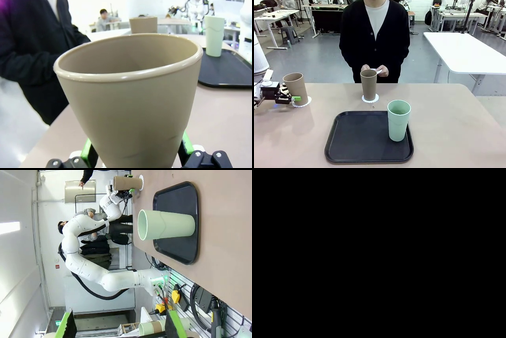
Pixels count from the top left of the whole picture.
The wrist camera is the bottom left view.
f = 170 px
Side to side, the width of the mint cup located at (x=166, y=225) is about 3 inches.
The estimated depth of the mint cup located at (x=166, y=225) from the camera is 17 inches.
